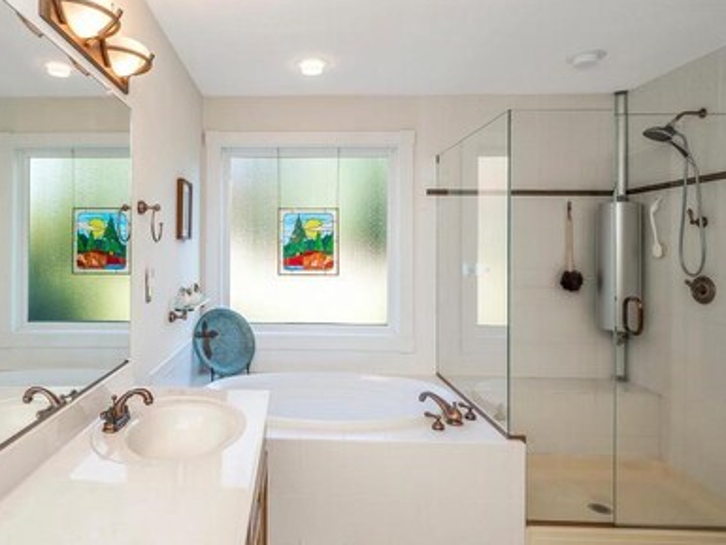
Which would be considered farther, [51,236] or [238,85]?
[238,85]

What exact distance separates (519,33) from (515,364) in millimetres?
1943

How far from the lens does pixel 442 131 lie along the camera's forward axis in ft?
10.3

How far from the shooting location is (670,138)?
287 centimetres

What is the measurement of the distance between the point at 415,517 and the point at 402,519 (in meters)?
0.06

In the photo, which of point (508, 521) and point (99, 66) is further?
point (508, 521)

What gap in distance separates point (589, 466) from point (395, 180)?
207 centimetres

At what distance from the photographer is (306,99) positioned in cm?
300

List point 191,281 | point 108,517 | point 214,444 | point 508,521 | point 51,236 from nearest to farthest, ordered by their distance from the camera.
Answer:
point 108,517, point 51,236, point 214,444, point 508,521, point 191,281

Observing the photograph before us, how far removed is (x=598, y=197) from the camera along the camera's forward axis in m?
3.20

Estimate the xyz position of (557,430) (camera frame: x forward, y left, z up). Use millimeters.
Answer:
(2866, -1075, -927)

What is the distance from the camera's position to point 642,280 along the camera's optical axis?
3116 mm

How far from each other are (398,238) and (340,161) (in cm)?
68

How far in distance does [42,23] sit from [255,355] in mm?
2299

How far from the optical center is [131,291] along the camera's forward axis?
61.4 inches

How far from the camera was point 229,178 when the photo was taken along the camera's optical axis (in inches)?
118

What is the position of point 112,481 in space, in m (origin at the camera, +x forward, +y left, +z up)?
(0.97, 0.61, -0.51)

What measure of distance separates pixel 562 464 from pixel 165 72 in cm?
307

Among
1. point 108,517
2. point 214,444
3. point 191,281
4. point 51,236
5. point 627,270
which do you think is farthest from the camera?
point 627,270

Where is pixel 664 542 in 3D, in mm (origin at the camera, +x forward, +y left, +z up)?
(2261, -1275, -1190)

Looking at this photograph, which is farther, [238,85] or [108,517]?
[238,85]

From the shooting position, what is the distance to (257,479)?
1161 millimetres

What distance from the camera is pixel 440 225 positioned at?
10.2ft
